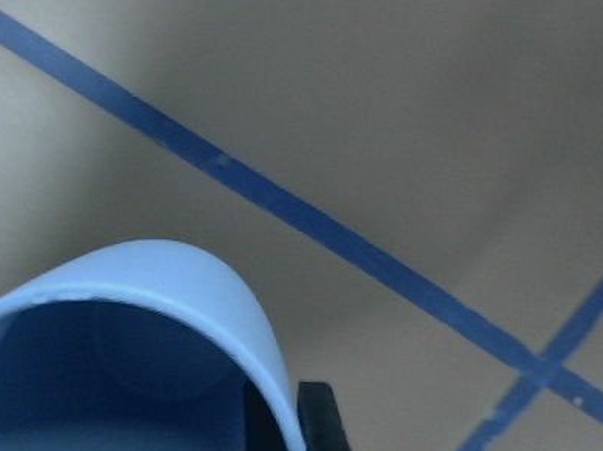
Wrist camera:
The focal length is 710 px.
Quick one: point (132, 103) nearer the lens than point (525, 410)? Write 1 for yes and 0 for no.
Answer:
1
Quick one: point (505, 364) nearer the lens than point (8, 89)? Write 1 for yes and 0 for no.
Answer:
0
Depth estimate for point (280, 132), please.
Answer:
240 mm.
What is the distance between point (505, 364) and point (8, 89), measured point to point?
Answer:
199 mm.
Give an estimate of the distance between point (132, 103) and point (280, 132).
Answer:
51 mm.
